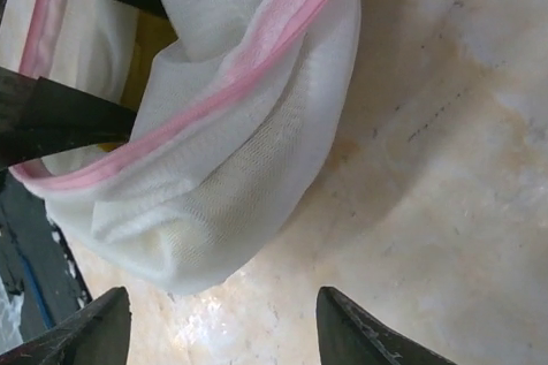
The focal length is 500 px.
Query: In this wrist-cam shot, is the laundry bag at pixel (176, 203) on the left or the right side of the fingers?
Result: left
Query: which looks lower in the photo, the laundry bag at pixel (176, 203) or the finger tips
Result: the finger tips
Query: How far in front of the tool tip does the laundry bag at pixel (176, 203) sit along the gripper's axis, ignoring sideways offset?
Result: 0.015 metres
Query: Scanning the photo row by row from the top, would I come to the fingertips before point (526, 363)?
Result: yes
